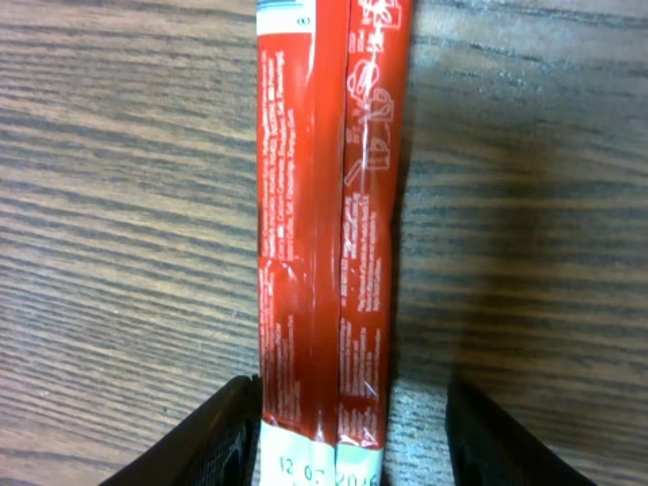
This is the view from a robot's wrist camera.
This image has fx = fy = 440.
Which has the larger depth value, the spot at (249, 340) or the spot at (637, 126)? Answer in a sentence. In this photo, of the spot at (249, 340) and the spot at (637, 126), the more distant one is the spot at (249, 340).
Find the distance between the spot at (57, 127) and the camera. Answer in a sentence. The range from the camera to the spot at (57, 127) is 10.9 cm.
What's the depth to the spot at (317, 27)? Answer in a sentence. The depth of the spot at (317, 27) is 8.0 cm.
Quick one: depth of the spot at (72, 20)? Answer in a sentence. The spot at (72, 20) sits 10.1 cm from the camera.
